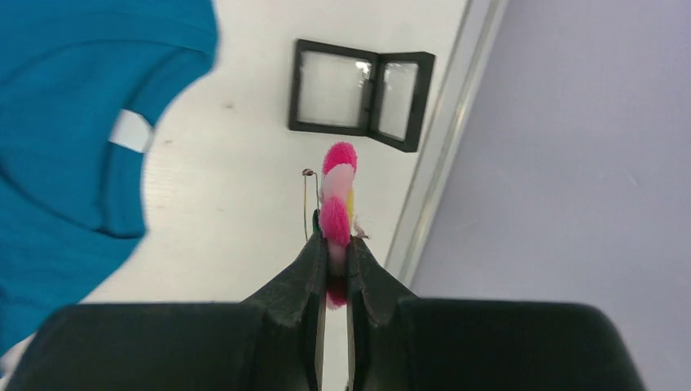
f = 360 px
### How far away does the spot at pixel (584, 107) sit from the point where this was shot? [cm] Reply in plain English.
The z-distance from the camera to the spot at pixel (584, 107) is 27.4 cm.

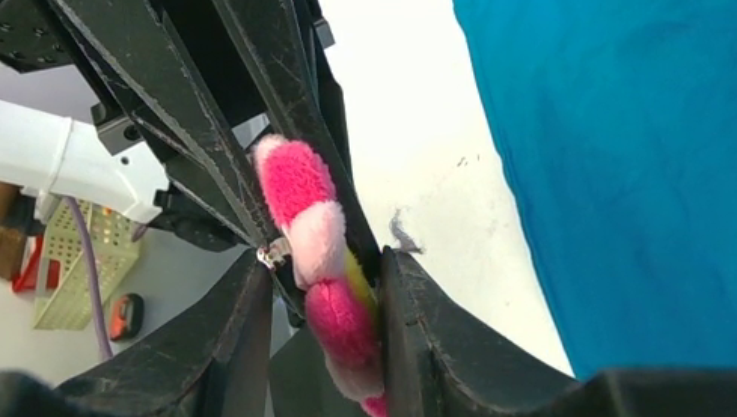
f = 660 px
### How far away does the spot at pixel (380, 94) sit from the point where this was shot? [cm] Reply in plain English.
The z-distance from the camera to the spot at pixel (380, 94) is 58.3 cm.

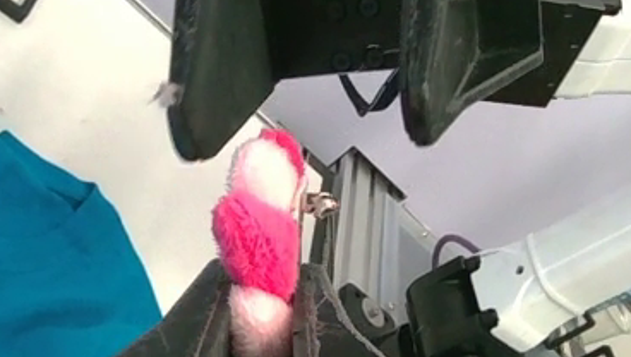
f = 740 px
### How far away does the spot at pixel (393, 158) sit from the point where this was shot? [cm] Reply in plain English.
The z-distance from the camera to the spot at pixel (393, 158) is 85.2 cm.

